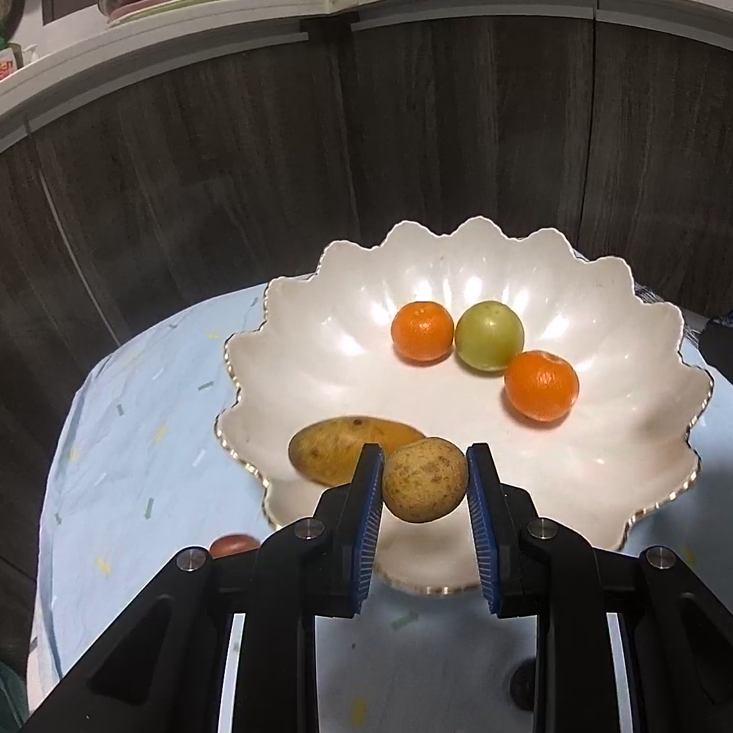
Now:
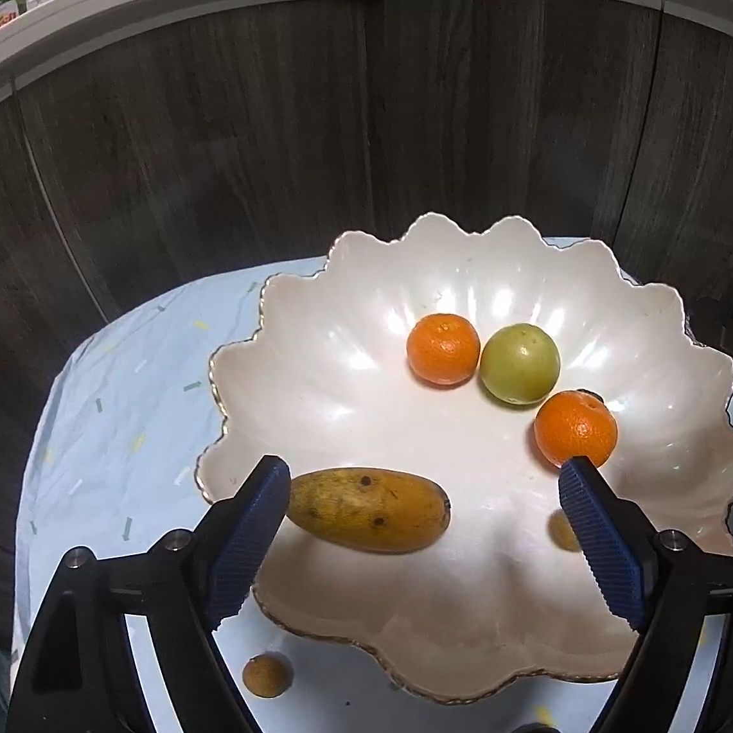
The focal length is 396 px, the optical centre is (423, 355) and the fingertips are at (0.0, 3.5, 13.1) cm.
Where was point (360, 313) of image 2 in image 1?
[349, 308]
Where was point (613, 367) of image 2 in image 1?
[575, 333]
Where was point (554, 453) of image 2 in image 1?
[522, 402]
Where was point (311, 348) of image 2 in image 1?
[310, 340]
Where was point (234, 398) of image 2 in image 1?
[248, 375]
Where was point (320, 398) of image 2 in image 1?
[321, 380]
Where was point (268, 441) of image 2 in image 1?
[278, 413]
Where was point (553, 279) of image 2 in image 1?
[516, 266]
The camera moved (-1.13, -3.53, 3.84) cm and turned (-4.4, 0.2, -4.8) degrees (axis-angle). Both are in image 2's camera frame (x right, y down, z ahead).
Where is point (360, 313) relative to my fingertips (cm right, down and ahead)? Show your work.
In image 1: (349, 308)
Lens distortion: small
With the camera's turn undone = (349, 308) rotated by (4.4, -0.2, 4.8) degrees = (352, 271)
Shift in y = 271 - 313 = -42 px
Pixels from centre = 271 - 355 = -84 px
Depth = (focal length * move down - pixels from centre * move ahead) / shift = (396 * (-3.53) - (-84) * 3.84) / (-42) = (-1397.88 - (-322.56)) / (-42) = -1075.32 / (-42) = 25.6 cm
Right of the camera = (x - centre x) * depth / focal length = (360 - 423) * 25.6 / 396 = -4.1 cm
Down from the camera = (y - centre y) * depth / focal length = (313 - 355) * 25.6 / 396 = -2.7 cm
Offset = (right, down, depth) - fingertips = (-4.1, -2.7, 25.6) - (0.0, 3.5, 13.1) = (-4.1, -6.2, 12.5) cm
If I closed now, would that point be between the fingertips? no
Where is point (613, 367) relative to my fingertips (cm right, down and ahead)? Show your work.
In image 1: (575, 333)
Lens distortion: large, but it mostly cancels out here
With the camera's turn undone = (575, 333) rotated by (4.4, -0.2, 4.8) degrees = (577, 315)
Shift in y = 315 - 367 = -52 px
Pixels from centre = 315 - 355 = -40 px
Depth = (focal length * move down - pixels from centre * move ahead) / shift = (396 * (-3.53) - (-40) * 3.84) / (-52) = (-1397.88 - (-153.6)) / (-52) = -1244.28 / (-52) = 23.9 cm
Right of the camera ~ 12.4 cm
Down from the camera ~ 0.8 cm
Offset = (right, down, depth) - fingertips = (12.4, 0.8, 23.9) - (0.0, 3.5, 13.1) = (12.4, -2.7, 10.8) cm
If I closed now, would that point be between the fingertips? no
